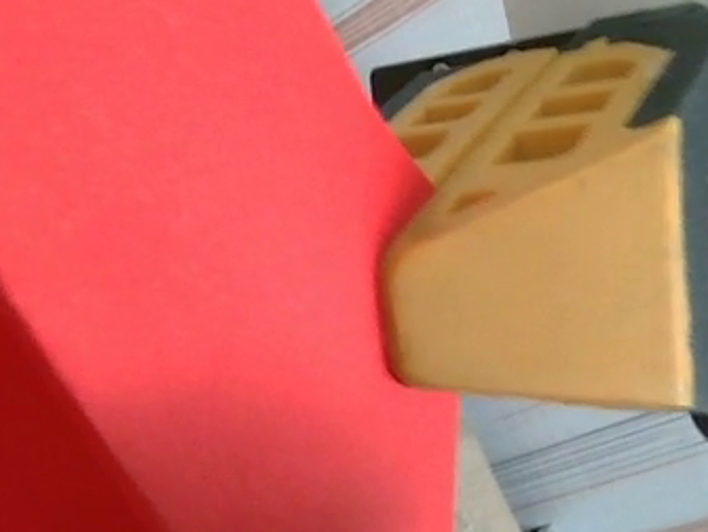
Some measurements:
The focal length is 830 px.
[INFO] depth at the spot at pixel column 495, row 300: 94 mm
[INFO] the spot at pixel column 455, row 351 distance to camera: 95 mm
[INFO] sensor-to-spot at pixel column 660, row 199 distance: 94 mm
[INFO] the spot at pixel column 214, row 414 camera distance: 86 mm
[INFO] the spot at pixel column 349, row 442 camera depth: 97 mm
[INFO] the spot at pixel column 673, row 400 range from camera: 97 mm
